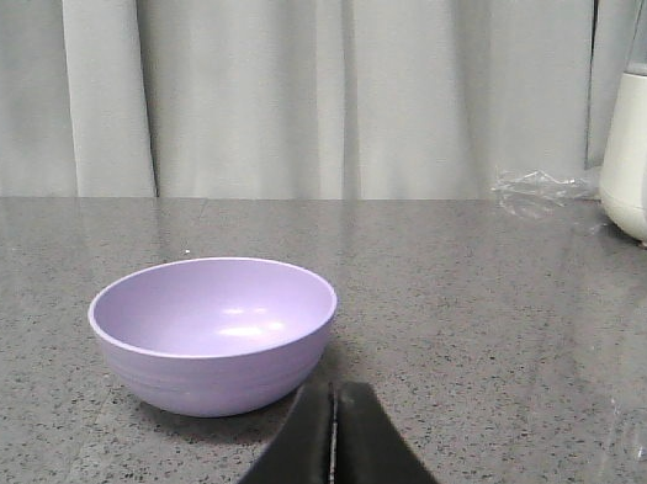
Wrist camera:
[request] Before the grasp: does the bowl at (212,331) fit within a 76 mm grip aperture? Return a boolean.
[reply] False
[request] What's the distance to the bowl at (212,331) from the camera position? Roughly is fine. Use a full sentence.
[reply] The camera sees the bowl at (212,331) at a depth of 39 cm.
